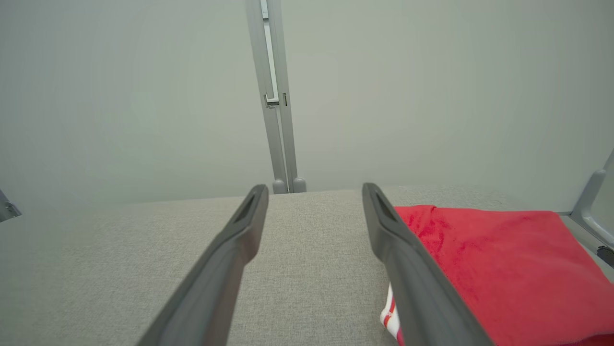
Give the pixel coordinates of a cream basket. This image doesn't seem to have a cream basket in it.
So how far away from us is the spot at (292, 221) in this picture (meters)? 0.369 m
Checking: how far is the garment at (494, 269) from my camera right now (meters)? 0.207 m
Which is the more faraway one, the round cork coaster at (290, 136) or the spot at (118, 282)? I can't spot any round cork coaster.
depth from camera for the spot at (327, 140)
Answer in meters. 0.703 m
